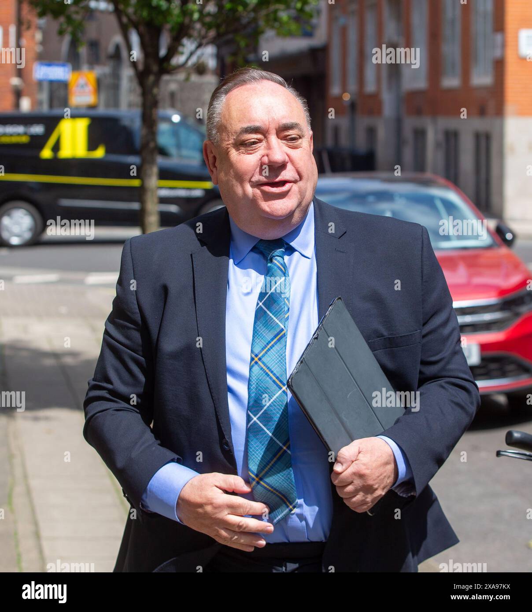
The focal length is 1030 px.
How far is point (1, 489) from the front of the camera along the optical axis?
5.54m

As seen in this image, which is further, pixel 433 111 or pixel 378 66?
pixel 378 66

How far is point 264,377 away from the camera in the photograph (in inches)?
91.1

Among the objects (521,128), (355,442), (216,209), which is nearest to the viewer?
(355,442)

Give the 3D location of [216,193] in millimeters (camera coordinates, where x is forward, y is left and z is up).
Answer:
(17641, 853, 1919)

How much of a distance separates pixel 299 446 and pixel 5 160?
16.3m

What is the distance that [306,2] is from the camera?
7.36 metres

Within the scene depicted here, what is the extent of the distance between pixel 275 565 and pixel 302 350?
0.49 metres

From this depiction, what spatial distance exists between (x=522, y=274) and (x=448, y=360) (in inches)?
201

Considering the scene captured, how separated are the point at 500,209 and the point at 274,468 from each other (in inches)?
838

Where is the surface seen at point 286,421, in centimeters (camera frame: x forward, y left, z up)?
(229, -4, -26)

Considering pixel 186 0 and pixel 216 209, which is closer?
pixel 216 209

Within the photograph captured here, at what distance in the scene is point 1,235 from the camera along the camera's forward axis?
17859mm

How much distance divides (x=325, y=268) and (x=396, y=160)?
29769mm

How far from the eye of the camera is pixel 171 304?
2402 millimetres

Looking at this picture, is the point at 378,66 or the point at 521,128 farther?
the point at 378,66

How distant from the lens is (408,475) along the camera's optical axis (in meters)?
2.25

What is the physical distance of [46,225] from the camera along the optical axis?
1812 centimetres

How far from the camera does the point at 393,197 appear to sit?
321 inches

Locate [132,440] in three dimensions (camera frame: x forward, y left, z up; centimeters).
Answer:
(233, 30, -30)

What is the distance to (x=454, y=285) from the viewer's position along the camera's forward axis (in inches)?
274

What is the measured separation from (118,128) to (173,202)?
1.63m

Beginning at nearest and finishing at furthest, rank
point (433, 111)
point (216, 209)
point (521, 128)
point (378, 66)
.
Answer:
1. point (216, 209)
2. point (521, 128)
3. point (433, 111)
4. point (378, 66)
